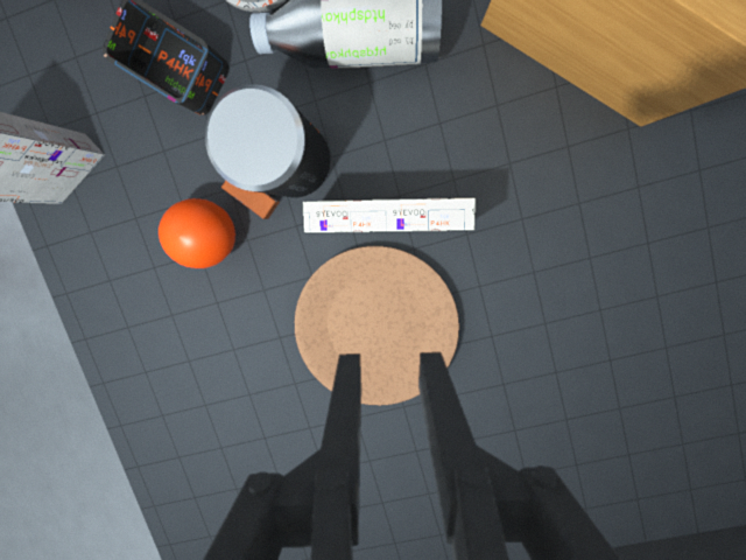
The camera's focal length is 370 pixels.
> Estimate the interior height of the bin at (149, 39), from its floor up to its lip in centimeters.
3.7 cm
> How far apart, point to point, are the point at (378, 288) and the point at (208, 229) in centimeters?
17.1 cm
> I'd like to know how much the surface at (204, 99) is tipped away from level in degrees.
90 degrees
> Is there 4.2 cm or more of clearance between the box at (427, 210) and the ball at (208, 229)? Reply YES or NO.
YES
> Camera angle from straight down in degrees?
11 degrees
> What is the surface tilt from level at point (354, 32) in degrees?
29 degrees
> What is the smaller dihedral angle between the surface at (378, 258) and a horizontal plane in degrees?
21 degrees
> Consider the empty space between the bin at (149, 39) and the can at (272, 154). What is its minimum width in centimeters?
6.0 cm
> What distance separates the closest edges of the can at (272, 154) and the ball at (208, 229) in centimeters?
4.4 cm
